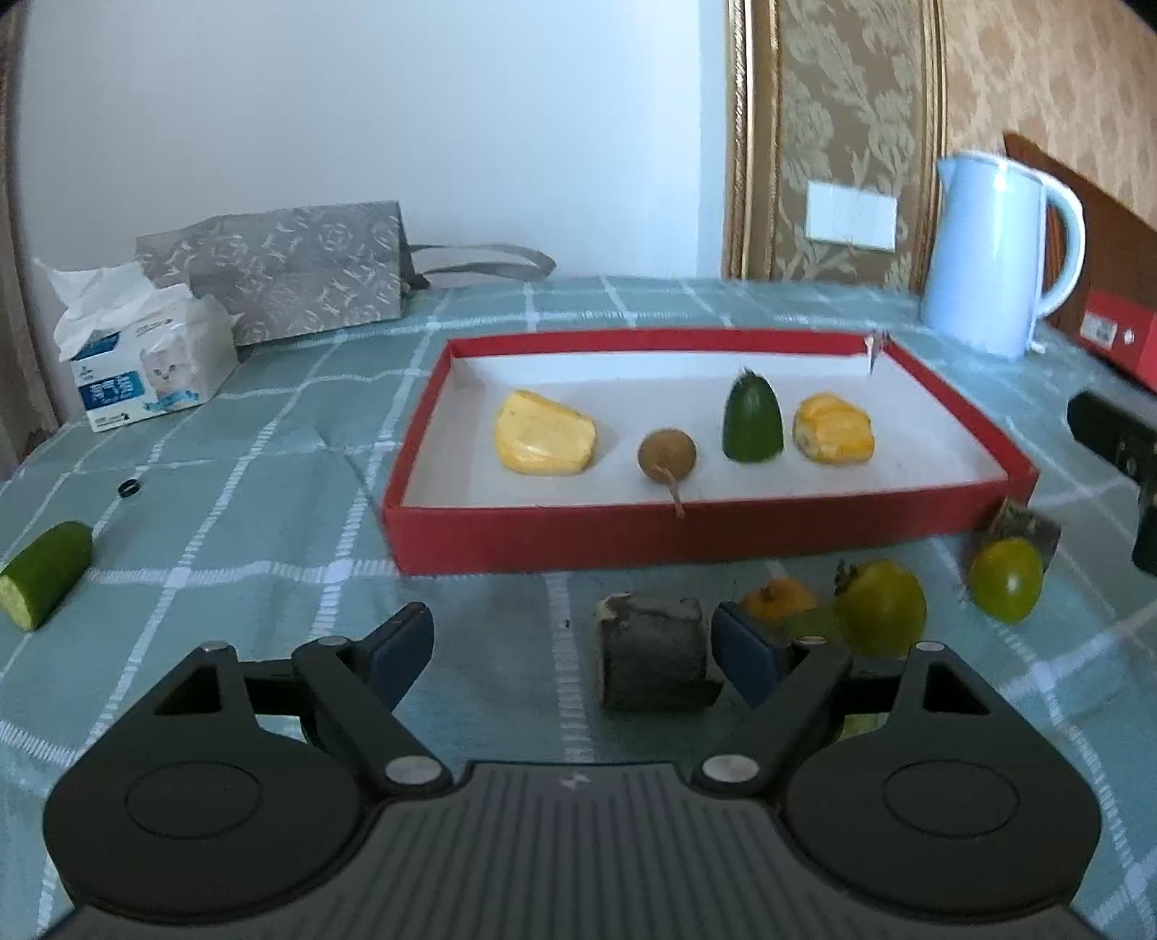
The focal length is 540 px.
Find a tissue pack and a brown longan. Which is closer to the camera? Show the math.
Tissue pack: at (145, 362), depth ≈ 31.6 cm
Brown longan: at (667, 454), depth ≈ 24.2 cm
Comparison: 24.2 < 31.6
Closer: brown longan
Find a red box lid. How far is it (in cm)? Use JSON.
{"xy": [651, 539], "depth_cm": 20.1}
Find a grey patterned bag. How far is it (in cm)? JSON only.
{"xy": [290, 278], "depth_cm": 43.9}
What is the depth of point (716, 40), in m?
0.550
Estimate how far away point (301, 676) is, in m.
0.081
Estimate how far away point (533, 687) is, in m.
0.166
